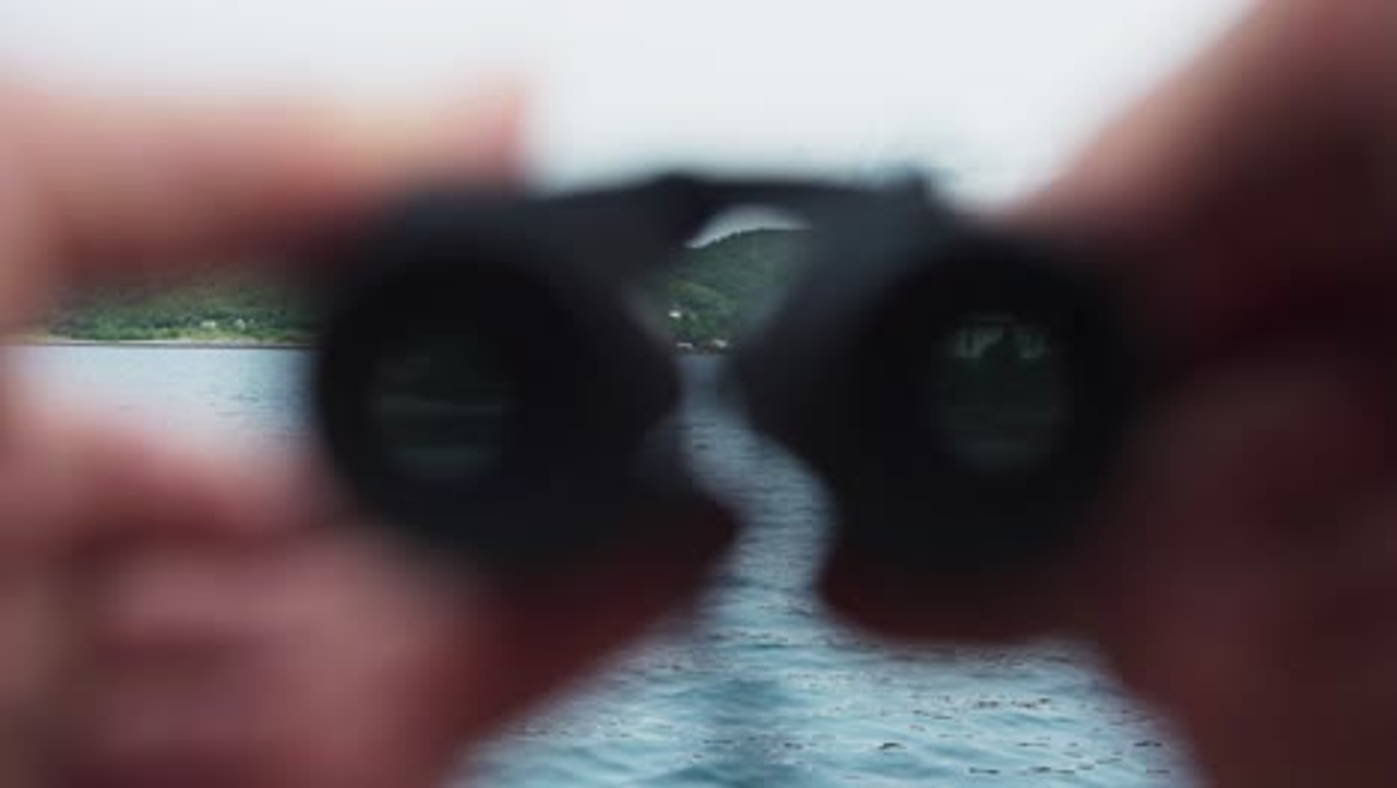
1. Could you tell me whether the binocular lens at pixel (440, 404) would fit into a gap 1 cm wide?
no
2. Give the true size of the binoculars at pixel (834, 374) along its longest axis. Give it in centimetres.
~11.0 cm
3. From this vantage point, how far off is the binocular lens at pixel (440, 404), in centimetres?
~30.2 cm
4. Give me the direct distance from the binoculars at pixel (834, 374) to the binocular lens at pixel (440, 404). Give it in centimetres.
~5.6 cm
